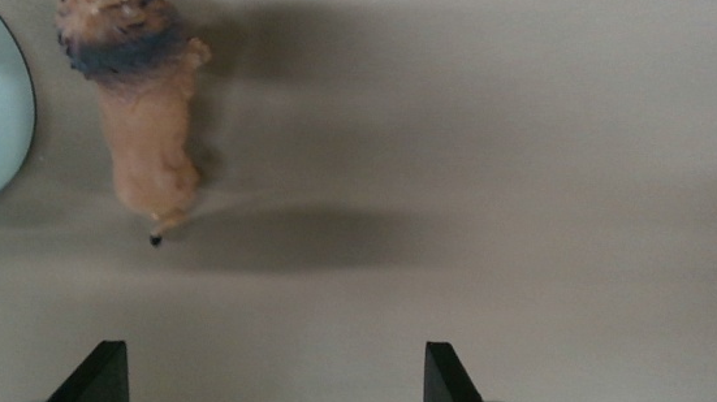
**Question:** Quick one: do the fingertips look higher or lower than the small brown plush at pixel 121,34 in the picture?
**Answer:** Lower.

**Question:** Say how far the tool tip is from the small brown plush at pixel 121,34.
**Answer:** 109 millimetres.

